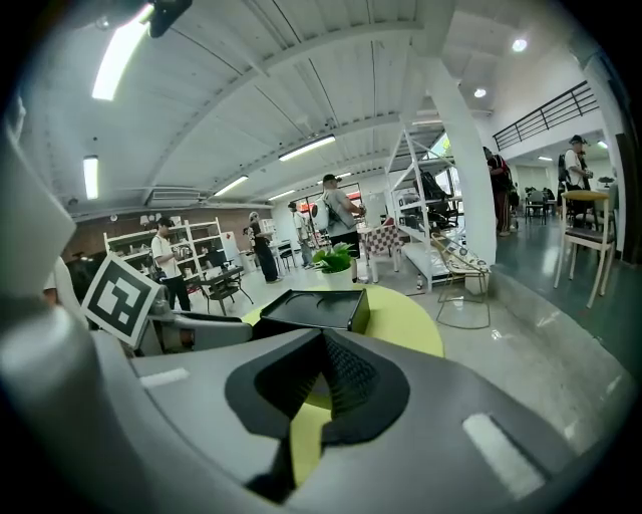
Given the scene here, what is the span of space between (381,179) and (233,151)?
431.0 centimetres

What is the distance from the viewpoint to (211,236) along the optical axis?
3.723 meters

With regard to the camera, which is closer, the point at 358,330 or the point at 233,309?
the point at 358,330

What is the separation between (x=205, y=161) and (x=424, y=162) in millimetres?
3633

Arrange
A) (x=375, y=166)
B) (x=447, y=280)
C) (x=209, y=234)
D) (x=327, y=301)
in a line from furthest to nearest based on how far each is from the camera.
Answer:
1. (x=375, y=166)
2. (x=209, y=234)
3. (x=447, y=280)
4. (x=327, y=301)

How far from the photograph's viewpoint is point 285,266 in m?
4.141

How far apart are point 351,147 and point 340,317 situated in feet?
13.493

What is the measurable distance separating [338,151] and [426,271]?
3416 millimetres

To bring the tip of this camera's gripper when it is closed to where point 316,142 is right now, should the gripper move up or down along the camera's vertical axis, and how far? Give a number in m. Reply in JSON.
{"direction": "up", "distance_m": 2.005}

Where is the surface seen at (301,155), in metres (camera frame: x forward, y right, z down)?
(3.215, -0.529, -2.373)

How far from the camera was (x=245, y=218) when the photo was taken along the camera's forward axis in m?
4.635

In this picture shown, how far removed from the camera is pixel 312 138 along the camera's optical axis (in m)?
2.616

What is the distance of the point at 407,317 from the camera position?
0.315 m

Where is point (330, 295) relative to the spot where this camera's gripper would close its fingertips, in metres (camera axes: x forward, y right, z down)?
(0.276, 0.025, 0.053)

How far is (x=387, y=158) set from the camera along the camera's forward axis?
3.764 meters

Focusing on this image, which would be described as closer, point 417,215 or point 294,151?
point 417,215

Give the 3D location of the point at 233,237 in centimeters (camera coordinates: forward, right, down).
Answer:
(418.5, -274.3, -52.0)

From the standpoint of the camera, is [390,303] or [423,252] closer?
[390,303]

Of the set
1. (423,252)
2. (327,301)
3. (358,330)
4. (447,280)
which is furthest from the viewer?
(423,252)

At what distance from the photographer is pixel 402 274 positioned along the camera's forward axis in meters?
2.079

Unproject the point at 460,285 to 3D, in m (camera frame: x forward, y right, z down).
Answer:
(1.360, 1.565, 0.355)

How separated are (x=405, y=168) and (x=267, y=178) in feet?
12.030

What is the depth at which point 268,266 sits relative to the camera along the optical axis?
9.913 feet

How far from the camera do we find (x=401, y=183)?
205.0cm

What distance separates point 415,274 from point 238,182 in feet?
13.066

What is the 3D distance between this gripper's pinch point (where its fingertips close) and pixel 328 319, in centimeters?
19.7

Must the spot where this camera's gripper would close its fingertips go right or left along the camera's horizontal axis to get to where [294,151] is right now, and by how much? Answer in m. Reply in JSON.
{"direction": "left", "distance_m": 0.527}
